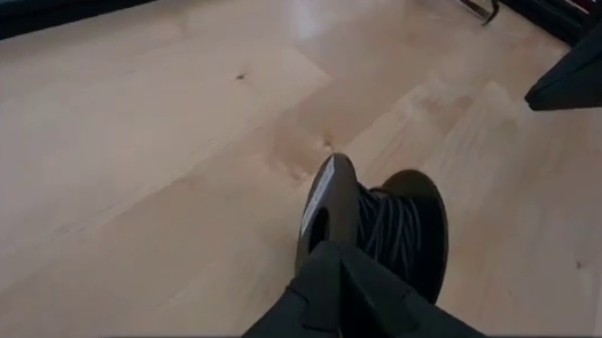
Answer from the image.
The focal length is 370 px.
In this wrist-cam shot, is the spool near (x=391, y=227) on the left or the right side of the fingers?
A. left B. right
B
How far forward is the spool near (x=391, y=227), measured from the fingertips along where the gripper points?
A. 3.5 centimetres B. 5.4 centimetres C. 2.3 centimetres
A
